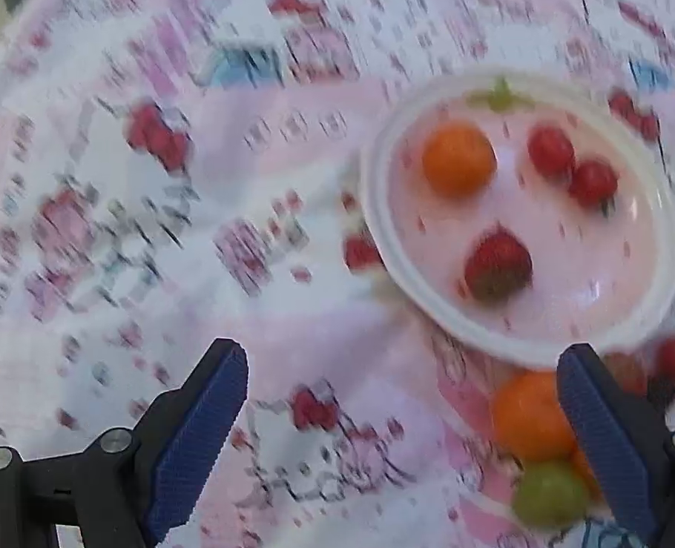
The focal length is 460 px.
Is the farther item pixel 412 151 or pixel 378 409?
pixel 412 151

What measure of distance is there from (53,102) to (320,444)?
0.25 metres

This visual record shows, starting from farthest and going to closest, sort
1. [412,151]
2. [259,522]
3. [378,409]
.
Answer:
[412,151] → [378,409] → [259,522]

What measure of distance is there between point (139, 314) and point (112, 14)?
225mm

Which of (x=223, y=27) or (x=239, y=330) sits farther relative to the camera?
(x=223, y=27)

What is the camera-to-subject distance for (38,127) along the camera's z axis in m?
0.23

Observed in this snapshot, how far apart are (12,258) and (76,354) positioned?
89 mm

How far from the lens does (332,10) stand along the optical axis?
11.73 inches

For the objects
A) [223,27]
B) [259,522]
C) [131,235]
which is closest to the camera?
[259,522]

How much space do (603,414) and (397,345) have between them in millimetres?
136

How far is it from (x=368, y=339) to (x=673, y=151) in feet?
0.86

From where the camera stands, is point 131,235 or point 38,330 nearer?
point 38,330

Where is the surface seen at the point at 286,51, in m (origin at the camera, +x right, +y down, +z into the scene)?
(-0.036, -0.140, 0.266)

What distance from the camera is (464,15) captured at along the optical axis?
309 millimetres

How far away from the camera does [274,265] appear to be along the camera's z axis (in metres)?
0.23

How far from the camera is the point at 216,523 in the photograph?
0.17 meters

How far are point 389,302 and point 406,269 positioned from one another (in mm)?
18

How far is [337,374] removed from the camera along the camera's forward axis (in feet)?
0.66

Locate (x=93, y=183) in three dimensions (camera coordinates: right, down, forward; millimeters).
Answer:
(-139, -46, 228)

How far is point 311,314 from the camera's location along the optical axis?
20.8 cm

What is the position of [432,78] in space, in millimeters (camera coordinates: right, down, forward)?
(57, -121, 259)

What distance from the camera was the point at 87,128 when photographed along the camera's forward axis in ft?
0.76

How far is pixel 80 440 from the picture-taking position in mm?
168
